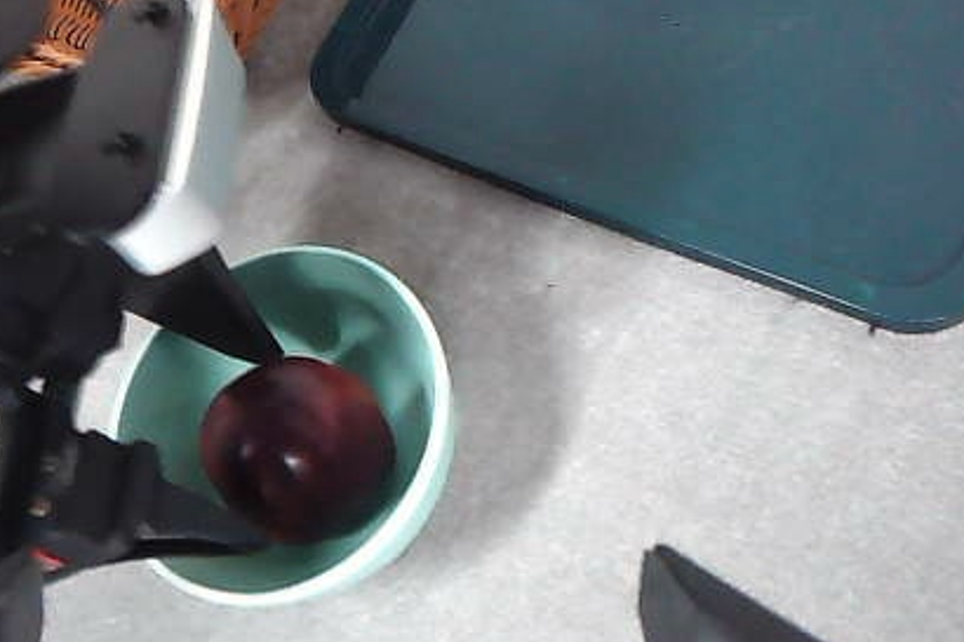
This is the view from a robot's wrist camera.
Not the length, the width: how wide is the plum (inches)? 2.3 in
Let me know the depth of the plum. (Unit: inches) 12.8 in
